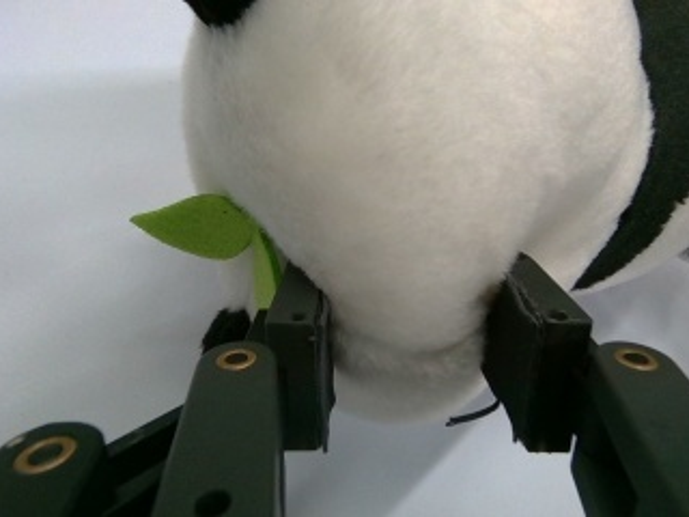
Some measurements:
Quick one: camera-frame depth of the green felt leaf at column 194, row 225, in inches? 3.9 in from the camera.
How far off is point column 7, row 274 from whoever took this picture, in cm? I'd say 13.9 cm.
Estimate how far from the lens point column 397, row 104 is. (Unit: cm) 8.8 cm, roughly.
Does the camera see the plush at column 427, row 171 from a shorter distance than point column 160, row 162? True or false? True
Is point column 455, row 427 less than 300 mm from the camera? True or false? True
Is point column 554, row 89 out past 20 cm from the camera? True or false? False
